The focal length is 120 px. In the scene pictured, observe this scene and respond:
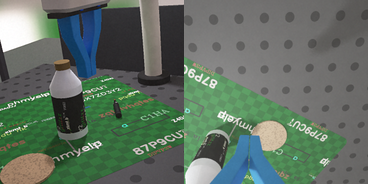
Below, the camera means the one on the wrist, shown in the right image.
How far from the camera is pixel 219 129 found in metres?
0.29

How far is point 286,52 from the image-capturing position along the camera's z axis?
0.889 ft

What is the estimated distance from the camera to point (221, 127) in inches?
11.49

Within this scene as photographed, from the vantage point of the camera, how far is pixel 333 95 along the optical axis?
1.062ft

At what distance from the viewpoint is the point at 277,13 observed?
0.25 m

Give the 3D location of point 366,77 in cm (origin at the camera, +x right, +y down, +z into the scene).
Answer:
(20.0, -3.3, 32.6)

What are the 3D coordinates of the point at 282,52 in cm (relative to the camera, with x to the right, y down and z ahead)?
(1.1, -8.5, 26.9)

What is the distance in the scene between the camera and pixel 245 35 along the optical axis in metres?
0.24

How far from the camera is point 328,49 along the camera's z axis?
288 millimetres

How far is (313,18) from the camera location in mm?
263

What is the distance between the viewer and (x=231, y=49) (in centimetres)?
24.5

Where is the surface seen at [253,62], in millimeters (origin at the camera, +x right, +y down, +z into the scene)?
(-51, -64, 263)
